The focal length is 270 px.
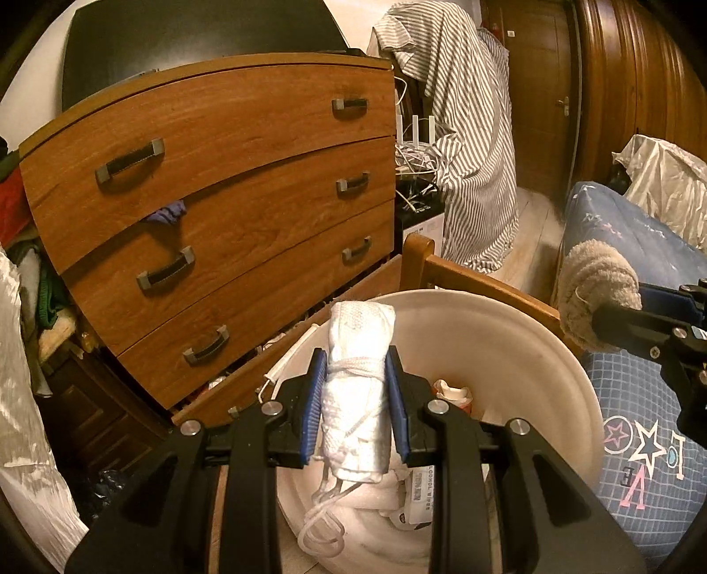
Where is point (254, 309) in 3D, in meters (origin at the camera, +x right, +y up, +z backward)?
(-0.215, -0.035, -0.545)

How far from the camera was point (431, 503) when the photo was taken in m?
0.210

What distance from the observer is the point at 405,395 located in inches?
3.36

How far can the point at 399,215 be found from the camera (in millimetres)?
811

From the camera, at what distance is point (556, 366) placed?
0.180 meters

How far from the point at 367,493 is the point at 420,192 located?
2.889 feet

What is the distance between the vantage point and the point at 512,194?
1.274 meters

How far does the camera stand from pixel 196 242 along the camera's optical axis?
38.7 cm

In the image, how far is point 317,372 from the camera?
0.100 meters

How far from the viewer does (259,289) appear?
1.754ft

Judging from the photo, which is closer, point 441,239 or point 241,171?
point 241,171

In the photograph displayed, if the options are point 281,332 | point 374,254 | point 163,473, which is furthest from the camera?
point 374,254

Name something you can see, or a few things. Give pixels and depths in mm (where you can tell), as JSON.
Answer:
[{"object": "striped shirt", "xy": [469, 146], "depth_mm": 944}, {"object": "sock", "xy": [592, 283]}, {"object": "round white bin", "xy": [530, 353], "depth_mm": 206}]

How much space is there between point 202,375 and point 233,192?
1.240ft

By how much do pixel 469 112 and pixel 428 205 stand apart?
531mm

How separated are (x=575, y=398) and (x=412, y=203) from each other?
80.1 cm

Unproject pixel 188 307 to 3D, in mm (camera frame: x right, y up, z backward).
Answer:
(-301, -27, -421)

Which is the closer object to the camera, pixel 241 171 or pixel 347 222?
pixel 241 171
